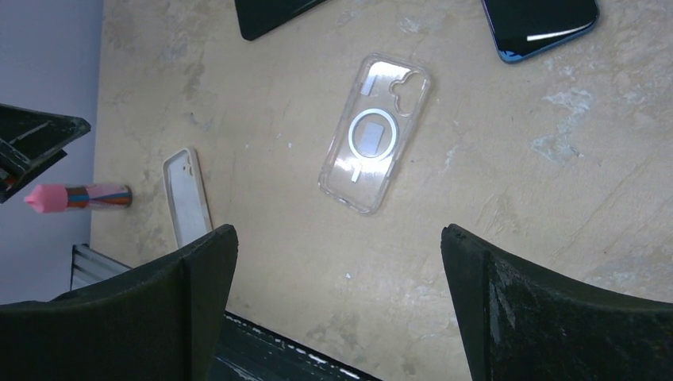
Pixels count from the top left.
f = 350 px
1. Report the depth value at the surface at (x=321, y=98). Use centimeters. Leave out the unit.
38.5
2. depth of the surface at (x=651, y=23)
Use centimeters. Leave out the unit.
24.1
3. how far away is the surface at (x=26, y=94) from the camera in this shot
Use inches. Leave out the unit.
22.9
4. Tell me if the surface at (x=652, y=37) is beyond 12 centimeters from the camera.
Yep
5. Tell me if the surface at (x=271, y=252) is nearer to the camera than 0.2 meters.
Nope
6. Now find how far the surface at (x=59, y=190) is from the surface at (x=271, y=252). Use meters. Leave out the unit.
0.346
